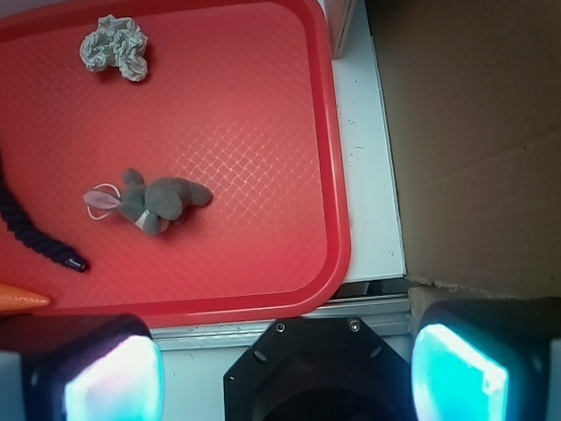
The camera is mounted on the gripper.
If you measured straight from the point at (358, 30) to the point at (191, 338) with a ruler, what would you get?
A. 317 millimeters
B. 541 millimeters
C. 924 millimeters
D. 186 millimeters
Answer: A.
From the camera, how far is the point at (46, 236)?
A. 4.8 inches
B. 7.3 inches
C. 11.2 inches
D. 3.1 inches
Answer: C.
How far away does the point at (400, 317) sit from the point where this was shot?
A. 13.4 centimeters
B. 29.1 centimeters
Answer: B.
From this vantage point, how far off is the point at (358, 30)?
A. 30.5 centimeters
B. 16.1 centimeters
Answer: A.
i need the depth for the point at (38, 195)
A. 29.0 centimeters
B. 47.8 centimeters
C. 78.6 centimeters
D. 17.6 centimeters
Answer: A.
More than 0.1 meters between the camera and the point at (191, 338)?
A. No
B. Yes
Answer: B.
